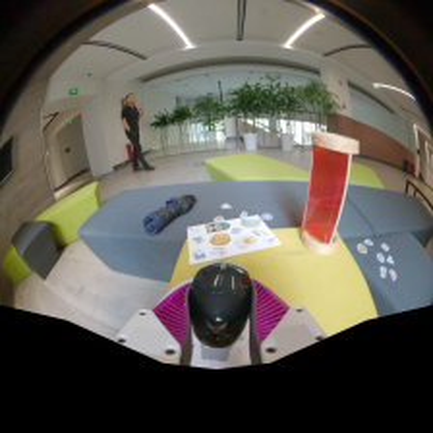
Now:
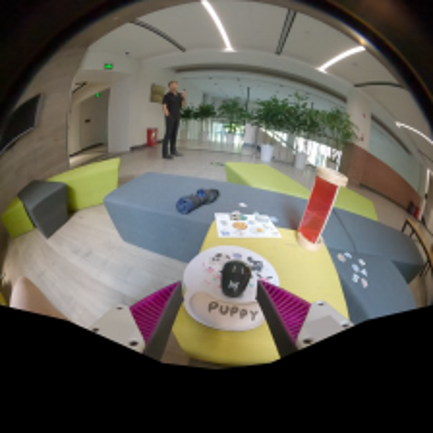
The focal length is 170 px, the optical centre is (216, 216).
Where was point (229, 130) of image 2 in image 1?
[208, 128]
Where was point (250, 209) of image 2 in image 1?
[235, 211]
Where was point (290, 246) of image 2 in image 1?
[295, 255]
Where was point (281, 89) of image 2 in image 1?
[251, 75]
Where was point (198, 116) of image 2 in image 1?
[174, 121]
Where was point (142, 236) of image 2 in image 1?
[125, 264]
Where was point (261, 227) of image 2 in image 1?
[251, 235]
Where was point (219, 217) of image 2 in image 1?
[193, 232]
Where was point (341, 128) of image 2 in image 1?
[320, 100]
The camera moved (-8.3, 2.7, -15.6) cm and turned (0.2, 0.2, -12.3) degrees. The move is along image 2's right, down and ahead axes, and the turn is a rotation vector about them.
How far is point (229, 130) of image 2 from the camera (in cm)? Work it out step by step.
Same point in image 1: (208, 128)
Lens distortion: too large to triangulate
Estimated depth ≈ 563.1 cm
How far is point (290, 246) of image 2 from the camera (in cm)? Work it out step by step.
Same point in image 1: (295, 255)
Lens distortion: too large to triangulate
Estimated depth ≈ 48.9 cm
